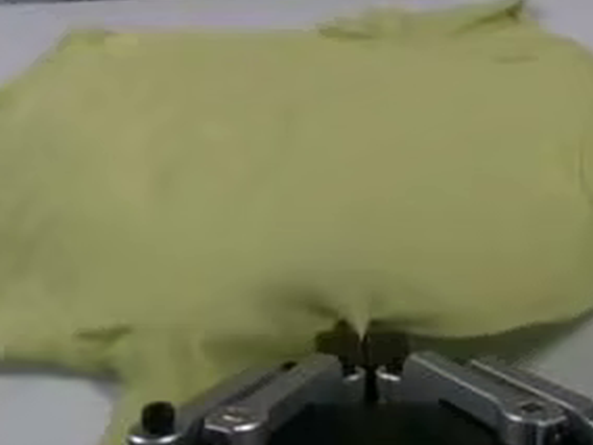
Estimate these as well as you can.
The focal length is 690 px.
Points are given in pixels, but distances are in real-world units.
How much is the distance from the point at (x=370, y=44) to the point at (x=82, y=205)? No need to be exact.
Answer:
In the real scene, the point at (x=370, y=44) and the point at (x=82, y=205) are separated by 28cm, point to point.
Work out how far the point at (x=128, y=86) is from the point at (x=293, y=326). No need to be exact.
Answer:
The direct distance between the point at (x=128, y=86) and the point at (x=293, y=326) works out to 33cm.
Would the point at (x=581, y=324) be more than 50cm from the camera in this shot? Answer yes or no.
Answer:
no
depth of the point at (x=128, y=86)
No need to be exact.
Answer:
Relative to the camera, the point at (x=128, y=86) sits at a depth of 57cm.
